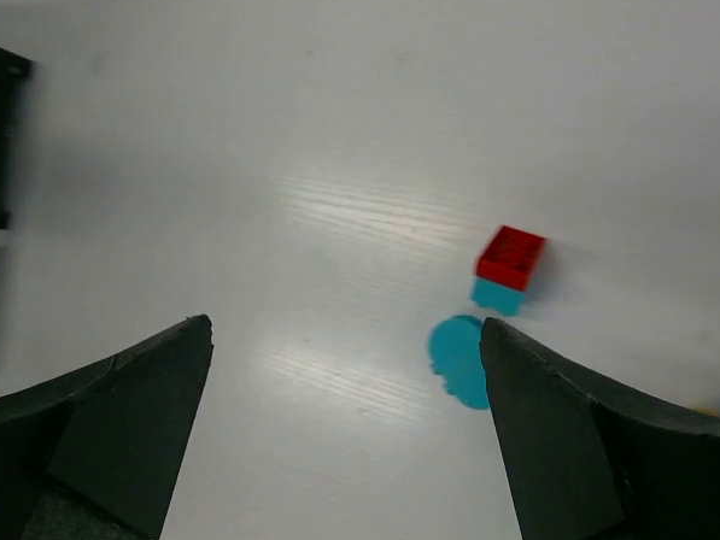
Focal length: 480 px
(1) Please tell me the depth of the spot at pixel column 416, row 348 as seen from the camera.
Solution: 35.1 centimeters
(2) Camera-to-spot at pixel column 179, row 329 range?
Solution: 12.9 centimeters
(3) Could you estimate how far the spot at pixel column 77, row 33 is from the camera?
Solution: 48.7 centimeters
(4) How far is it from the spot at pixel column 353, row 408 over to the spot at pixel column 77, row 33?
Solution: 47.2 centimeters
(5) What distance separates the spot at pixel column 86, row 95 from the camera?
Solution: 48.2 centimeters
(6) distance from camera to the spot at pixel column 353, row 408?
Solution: 36.9 centimeters
